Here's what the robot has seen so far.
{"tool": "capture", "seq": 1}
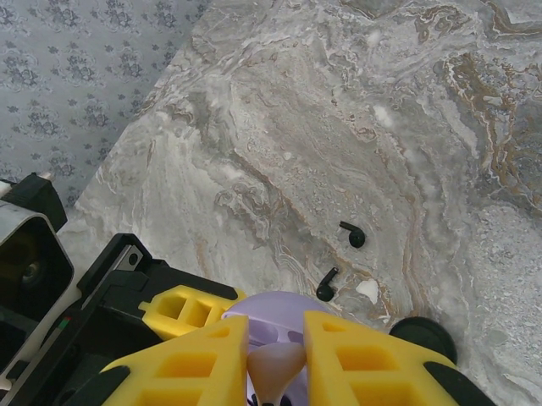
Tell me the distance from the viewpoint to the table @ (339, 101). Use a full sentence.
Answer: The distance from the camera to the table @ (339, 101) is 382 mm.
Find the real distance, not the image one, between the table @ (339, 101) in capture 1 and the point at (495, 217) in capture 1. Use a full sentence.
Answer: Going straight from the table @ (339, 101) in capture 1 to the point at (495, 217) in capture 1 covers 203 mm.
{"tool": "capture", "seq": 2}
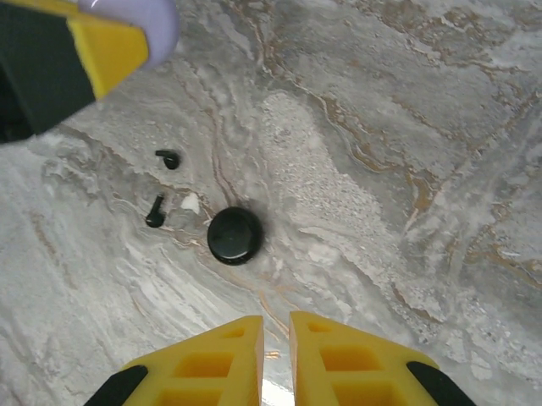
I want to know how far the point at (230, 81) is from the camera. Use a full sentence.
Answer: The point at (230, 81) lies at roughly 319 mm from the camera.
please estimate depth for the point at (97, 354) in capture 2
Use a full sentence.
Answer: The range from the camera to the point at (97, 354) in capture 2 is 323 mm.
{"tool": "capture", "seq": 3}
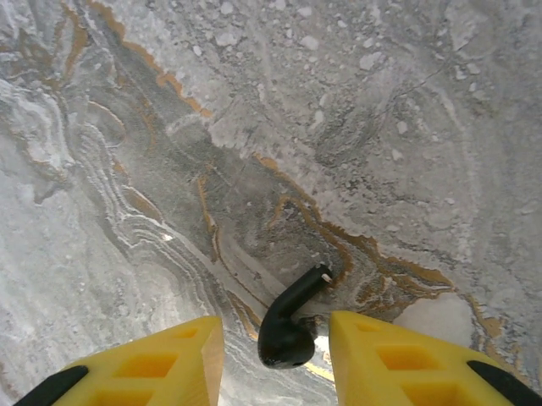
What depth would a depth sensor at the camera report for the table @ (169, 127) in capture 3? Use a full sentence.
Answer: The table @ (169, 127) in capture 3 has a depth from the camera of 98 mm.
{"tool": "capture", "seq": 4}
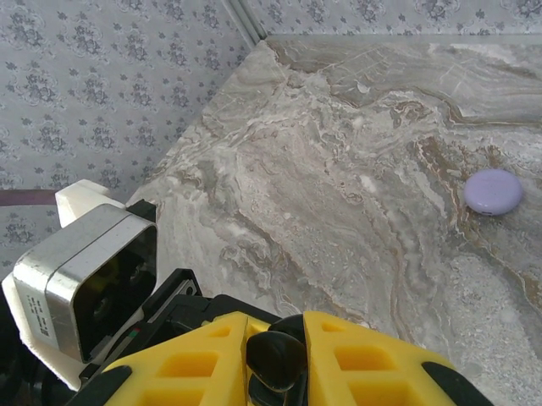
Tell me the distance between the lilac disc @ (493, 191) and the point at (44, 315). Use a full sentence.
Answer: From the lilac disc @ (493, 191) to the point at (44, 315) it is 365 mm.
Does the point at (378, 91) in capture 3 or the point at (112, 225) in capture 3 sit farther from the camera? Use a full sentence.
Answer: Comparing how far the point at (378, 91) in capture 3 and the point at (112, 225) in capture 3 are from the camera, the farther is the point at (112, 225) in capture 3.
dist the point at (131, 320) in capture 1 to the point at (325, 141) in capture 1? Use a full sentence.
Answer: distance from the point at (131, 320) in capture 1 to the point at (325, 141) in capture 1 is roughly 291 mm
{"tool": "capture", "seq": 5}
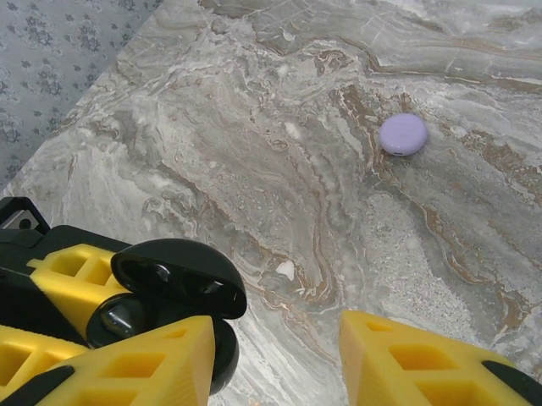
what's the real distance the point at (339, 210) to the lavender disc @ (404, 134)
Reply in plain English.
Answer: Straight-line distance, the point at (339, 210) to the lavender disc @ (404, 134): 105 mm.
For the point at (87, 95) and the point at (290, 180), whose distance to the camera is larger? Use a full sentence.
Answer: Measured from the camera, the farther of the point at (87, 95) and the point at (290, 180) is the point at (87, 95).
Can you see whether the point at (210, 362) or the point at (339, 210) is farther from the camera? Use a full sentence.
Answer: Of the point at (210, 362) and the point at (339, 210), the one farther from the camera is the point at (339, 210).
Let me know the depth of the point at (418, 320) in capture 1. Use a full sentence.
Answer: The point at (418, 320) in capture 1 appears at a camera distance of 253 mm.
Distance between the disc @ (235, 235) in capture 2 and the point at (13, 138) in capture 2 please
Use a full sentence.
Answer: The disc @ (235, 235) in capture 2 and the point at (13, 138) in capture 2 sit about 157 mm from each other.
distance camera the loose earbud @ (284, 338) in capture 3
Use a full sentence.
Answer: The loose earbud @ (284, 338) in capture 3 is at a depth of 91 mm.
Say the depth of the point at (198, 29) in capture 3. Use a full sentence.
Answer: Measured from the camera, the point at (198, 29) in capture 3 is 90 mm away.
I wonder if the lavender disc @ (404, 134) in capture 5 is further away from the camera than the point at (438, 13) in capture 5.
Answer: no
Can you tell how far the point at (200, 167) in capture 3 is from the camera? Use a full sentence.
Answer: The camera sees the point at (200, 167) in capture 3 at a depth of 98 mm.
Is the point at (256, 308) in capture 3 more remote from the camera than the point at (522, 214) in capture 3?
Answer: yes
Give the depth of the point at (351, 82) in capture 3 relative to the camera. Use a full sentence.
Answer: The scene depth at the point at (351, 82) in capture 3 is 83 mm.
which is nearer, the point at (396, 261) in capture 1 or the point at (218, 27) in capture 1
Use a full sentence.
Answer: The nearer to the camera, of the point at (396, 261) in capture 1 and the point at (218, 27) in capture 1, is the point at (396, 261) in capture 1.
